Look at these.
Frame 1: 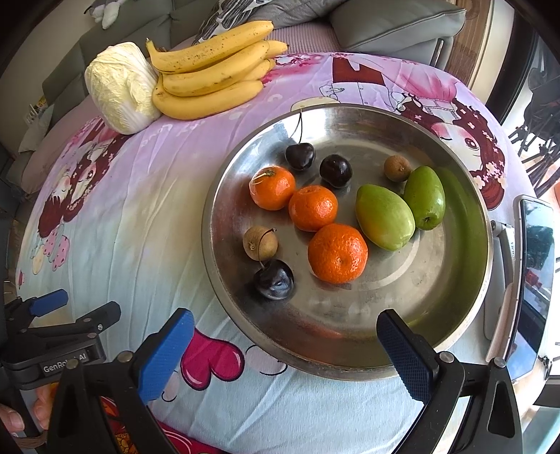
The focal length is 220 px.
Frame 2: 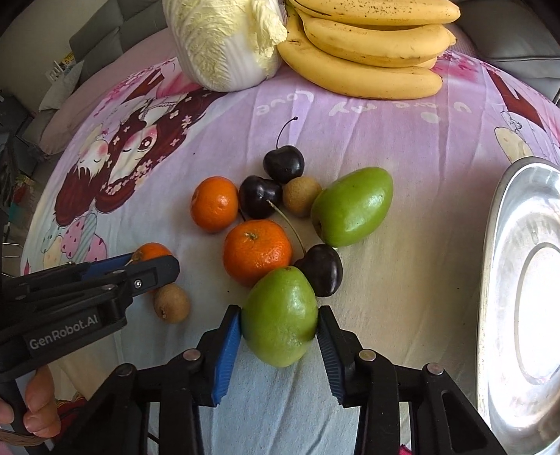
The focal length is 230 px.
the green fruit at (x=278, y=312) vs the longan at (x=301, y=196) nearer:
the green fruit
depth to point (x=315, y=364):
4 inches
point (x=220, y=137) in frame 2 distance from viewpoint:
8 inches
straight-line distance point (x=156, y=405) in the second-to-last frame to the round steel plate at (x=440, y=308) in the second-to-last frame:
10 inches
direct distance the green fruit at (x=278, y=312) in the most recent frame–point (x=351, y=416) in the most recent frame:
3 inches
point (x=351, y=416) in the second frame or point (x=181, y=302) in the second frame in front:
point (x=351, y=416) in the second frame
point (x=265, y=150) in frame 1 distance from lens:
8 inches
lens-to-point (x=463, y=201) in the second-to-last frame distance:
6 inches
